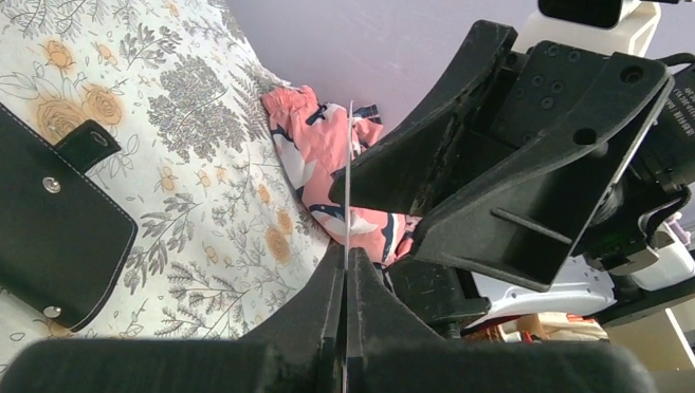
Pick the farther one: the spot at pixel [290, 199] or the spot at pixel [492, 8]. The spot at pixel [492, 8].
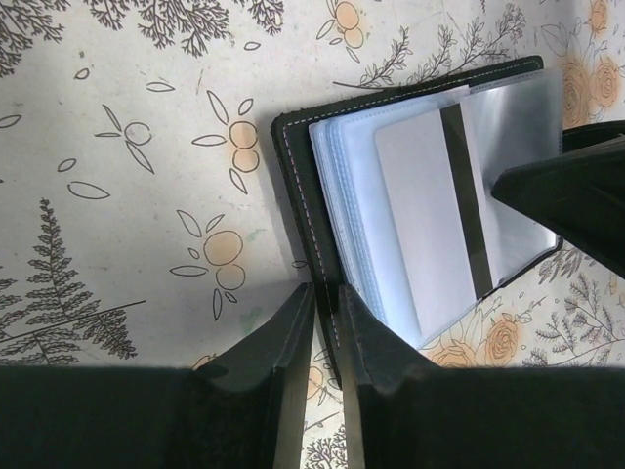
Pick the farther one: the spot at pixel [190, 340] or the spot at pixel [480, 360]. The spot at pixel [480, 360].
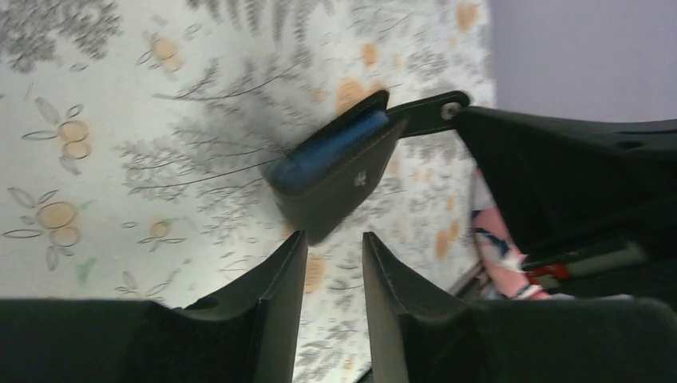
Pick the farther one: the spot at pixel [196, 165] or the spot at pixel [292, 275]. The spot at pixel [196, 165].
